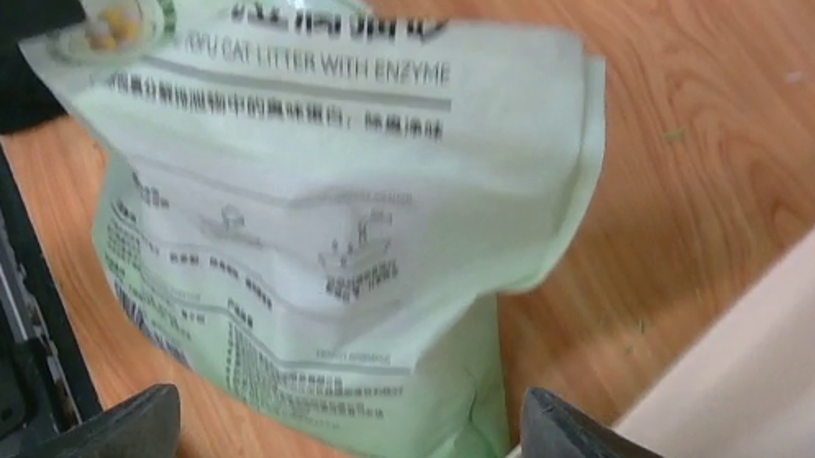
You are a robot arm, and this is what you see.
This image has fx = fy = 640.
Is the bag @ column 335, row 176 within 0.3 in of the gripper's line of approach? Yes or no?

no

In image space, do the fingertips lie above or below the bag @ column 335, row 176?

The fingertips appear below the bag @ column 335, row 176 in the 2D image.

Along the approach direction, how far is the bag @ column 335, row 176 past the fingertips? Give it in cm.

The bag @ column 335, row 176: 6.3 cm.

